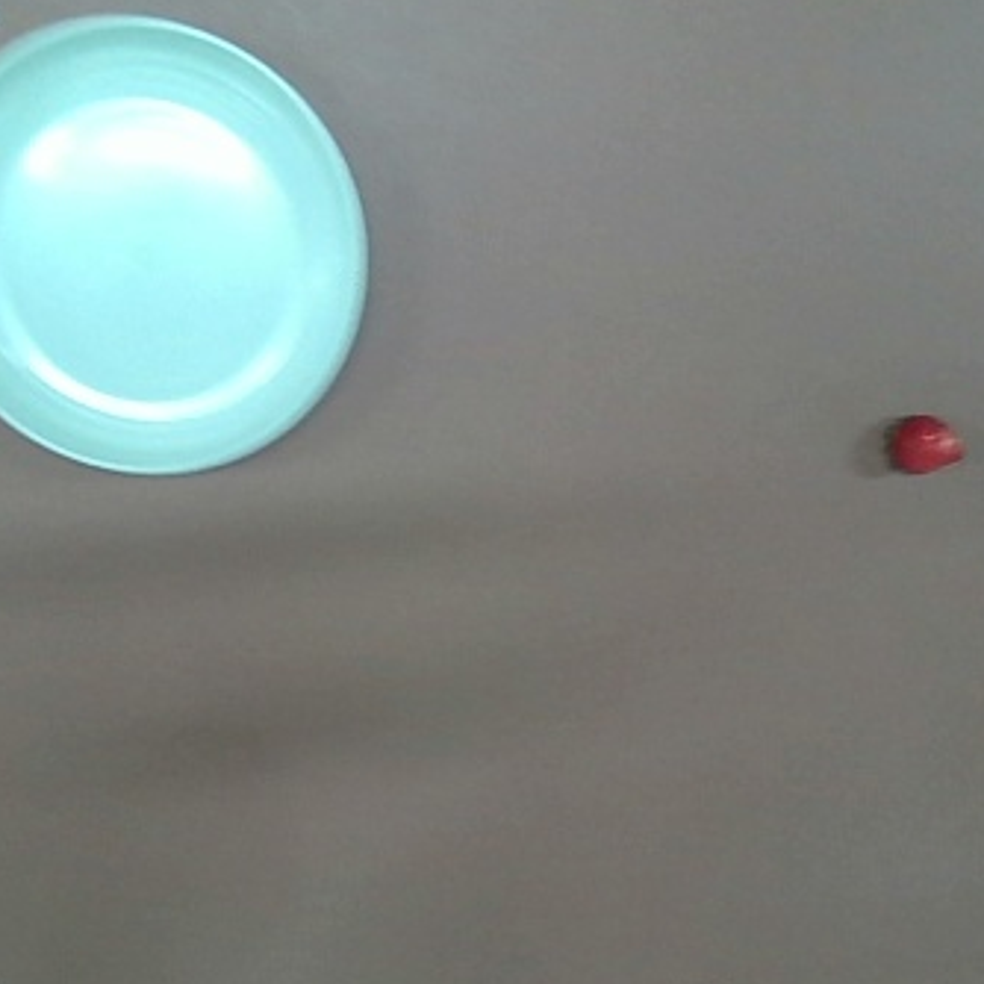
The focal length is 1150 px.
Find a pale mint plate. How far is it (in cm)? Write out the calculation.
Position in the image: (142, 234)
Endpoints: (136, 19), (136, 472)
Span in the image = 472 - 19 = 453 px
True span: about 19.9 cm
Depth = focal length * true span / span in the image = 1150 * 19.9 / 453 = 50.5 cm
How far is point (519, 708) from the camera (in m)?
0.626
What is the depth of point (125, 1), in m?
0.506
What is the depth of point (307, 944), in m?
0.646
